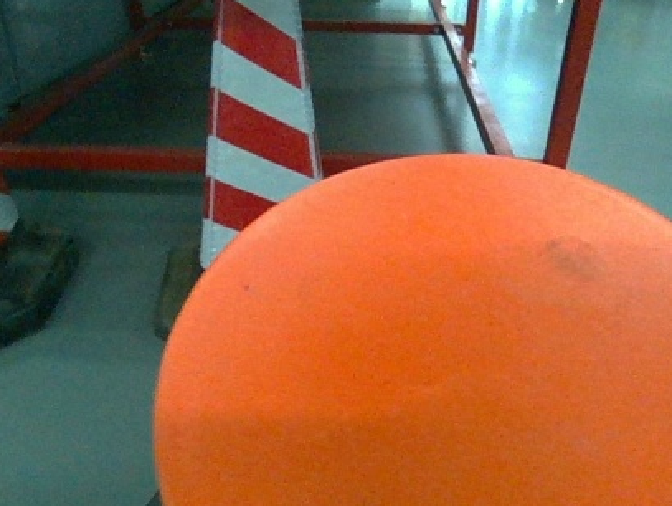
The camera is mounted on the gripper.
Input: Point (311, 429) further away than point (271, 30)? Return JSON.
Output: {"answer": false}
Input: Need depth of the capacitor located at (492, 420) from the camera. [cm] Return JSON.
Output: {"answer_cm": 7}
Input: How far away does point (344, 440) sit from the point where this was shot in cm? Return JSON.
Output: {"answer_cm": 7}
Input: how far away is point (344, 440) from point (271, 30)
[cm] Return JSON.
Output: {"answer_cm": 92}
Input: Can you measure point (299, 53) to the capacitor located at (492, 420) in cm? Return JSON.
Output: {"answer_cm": 93}
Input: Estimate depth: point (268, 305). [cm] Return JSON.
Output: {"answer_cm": 8}
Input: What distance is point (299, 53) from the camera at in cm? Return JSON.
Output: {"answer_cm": 94}
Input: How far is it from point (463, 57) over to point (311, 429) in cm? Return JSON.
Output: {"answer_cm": 221}
